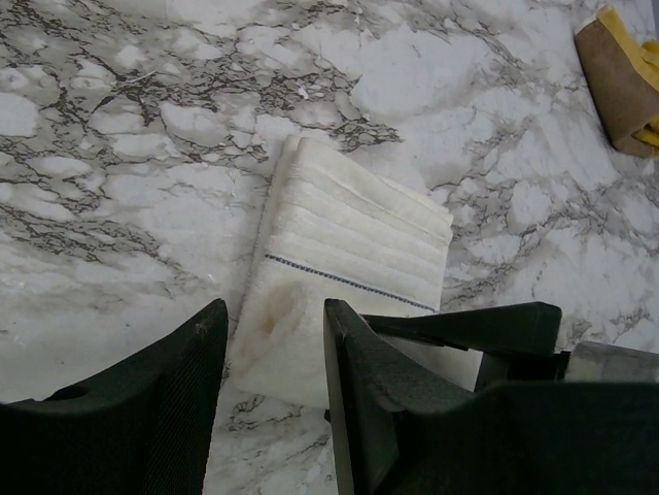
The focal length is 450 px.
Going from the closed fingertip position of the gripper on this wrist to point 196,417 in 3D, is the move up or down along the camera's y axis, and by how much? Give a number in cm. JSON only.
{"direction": "down", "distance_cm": 1.8}

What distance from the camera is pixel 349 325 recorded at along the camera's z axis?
0.116 meters

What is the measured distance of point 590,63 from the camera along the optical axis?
1.773 ft

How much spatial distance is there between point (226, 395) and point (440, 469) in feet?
0.712

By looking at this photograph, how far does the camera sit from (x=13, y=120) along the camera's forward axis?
0.199m

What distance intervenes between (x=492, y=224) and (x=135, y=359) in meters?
0.371

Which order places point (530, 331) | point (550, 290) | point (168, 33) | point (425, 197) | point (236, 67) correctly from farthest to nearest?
point (550, 290) → point (425, 197) → point (236, 67) → point (168, 33) → point (530, 331)

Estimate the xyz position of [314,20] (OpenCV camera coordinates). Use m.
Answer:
(-0.011, -0.160, 0.315)

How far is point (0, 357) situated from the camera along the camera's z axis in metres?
0.185

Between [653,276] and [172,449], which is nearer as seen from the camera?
[172,449]

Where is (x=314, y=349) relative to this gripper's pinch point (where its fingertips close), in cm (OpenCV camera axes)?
(1.0, 3.3, 8.8)

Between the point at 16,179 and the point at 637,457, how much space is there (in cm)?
23.9

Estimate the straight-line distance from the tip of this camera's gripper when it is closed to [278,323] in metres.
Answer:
0.092

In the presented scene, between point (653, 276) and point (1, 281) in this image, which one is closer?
point (1, 281)

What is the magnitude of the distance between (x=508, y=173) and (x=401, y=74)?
147 mm

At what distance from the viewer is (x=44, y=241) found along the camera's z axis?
20.1 centimetres

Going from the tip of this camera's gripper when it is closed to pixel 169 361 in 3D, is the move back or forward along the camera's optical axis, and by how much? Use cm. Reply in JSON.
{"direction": "back", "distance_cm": 6.0}

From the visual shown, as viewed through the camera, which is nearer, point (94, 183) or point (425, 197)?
point (94, 183)

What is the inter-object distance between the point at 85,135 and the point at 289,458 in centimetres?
21.3

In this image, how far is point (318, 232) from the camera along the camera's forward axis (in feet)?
0.872

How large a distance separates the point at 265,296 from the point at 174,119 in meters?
0.112

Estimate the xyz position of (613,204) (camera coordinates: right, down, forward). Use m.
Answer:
(0.333, -0.050, 0.550)

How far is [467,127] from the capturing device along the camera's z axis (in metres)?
0.404

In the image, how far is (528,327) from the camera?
7.41 inches

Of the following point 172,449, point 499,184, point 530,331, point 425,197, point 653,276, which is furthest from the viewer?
point 653,276

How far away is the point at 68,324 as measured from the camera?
203mm

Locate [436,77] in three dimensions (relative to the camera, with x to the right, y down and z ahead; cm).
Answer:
(8.9, -14.3, 38.6)
